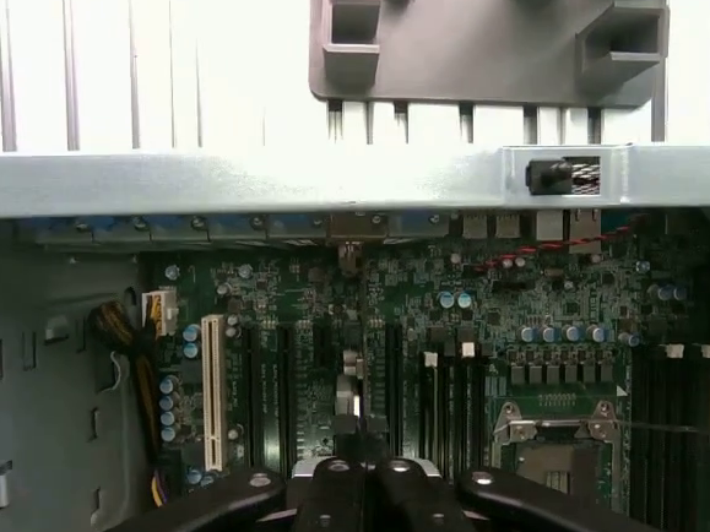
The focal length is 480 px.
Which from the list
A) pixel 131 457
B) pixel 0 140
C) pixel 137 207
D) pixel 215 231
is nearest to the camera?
pixel 137 207

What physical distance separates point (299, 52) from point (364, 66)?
5.1 centimetres

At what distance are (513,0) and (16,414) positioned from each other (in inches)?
12.87

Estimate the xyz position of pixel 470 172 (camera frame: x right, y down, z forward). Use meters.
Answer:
(0.030, -0.024, 0.127)

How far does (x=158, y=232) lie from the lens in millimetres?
165

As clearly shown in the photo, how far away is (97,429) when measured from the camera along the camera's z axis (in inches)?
8.57

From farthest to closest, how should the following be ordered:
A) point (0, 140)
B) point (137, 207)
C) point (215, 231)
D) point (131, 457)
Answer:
point (0, 140) > point (131, 457) > point (215, 231) > point (137, 207)

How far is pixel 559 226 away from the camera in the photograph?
0.822 ft

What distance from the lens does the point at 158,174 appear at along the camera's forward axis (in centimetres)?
12.4

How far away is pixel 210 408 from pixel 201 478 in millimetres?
44

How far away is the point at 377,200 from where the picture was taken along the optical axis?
126 mm

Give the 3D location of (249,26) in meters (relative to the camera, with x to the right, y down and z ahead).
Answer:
(-0.064, -0.145, 0.293)

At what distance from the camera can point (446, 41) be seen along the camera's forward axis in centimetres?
29.1

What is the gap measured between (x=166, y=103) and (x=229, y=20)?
0.211ft

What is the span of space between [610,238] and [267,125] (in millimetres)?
212

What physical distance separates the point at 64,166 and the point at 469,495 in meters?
0.12

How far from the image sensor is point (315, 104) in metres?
0.29

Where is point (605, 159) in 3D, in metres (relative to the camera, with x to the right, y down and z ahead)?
(0.066, -0.028, 0.129)

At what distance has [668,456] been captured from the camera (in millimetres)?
281

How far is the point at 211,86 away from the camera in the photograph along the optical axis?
0.960 ft

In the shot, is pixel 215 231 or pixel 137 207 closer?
pixel 137 207

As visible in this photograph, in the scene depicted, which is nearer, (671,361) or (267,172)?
(267,172)

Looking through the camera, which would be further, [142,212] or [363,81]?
[363,81]
